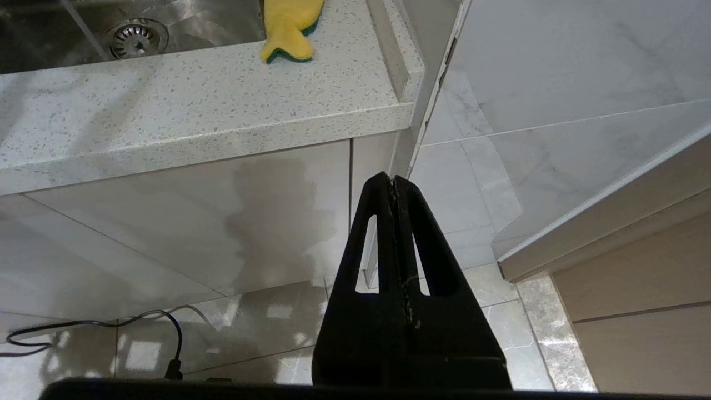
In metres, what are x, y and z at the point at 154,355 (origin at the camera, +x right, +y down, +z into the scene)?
(-0.558, 0.420, 0.983)

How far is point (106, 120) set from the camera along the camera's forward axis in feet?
0.98

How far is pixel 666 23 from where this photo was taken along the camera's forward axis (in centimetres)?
25.0

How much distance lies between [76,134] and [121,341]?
93.4cm

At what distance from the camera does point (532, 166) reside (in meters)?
0.45

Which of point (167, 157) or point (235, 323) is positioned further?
point (235, 323)

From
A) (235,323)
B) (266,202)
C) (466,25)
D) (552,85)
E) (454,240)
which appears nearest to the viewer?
(466,25)

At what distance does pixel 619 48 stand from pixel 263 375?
1017 mm

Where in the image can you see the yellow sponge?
(289,25)

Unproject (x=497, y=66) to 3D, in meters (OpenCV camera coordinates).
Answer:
(0.103, -0.100, 0.259)

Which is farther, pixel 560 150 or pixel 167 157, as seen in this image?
pixel 560 150

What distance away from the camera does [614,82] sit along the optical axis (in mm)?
308

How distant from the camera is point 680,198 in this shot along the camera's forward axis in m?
0.49

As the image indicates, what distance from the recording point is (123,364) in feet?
3.21

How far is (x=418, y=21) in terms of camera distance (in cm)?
27.0

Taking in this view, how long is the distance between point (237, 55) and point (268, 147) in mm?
90

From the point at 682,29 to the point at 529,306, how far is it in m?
0.87

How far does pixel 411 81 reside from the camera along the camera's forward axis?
0.28m
